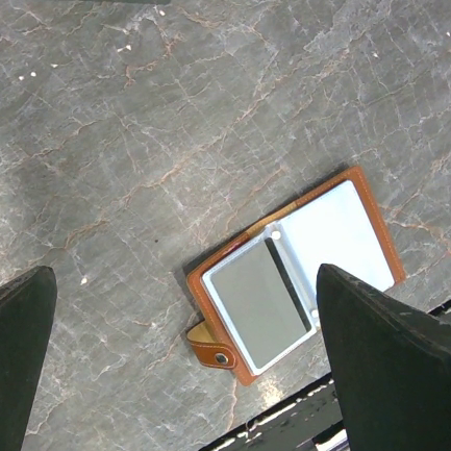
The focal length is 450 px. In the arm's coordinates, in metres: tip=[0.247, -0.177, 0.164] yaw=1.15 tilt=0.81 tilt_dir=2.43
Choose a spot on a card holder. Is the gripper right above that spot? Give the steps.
Card holder: pixel (218, 354)
Going straight down, the gripper lands at: (118, 221)
Gap right in the picture ≈ 0.064 m
Gap up in the picture ≈ -0.095 m
Picture right, in the arm's axes = (cos(yaw), sin(yaw)) = (cos(1.15), sin(1.15)) = (0.408, 0.913)
Picture up, in the arm's axes = (-sin(yaw), cos(yaw)) = (-0.913, 0.408)
Move = gap right · picture right + gap up · picture up = 0.064 · (0.408, 0.913) + (-0.095) · (-0.913, 0.408) = (0.113, 0.020) m
Target = tip + move = (0.247, -0.177) + (0.113, 0.020) = (0.360, -0.157) m
Length of the move = √(0.113² + 0.020²) = 0.115 m
Lined up (within 0.02 m)? 0.115 ≥ 0.02, so no
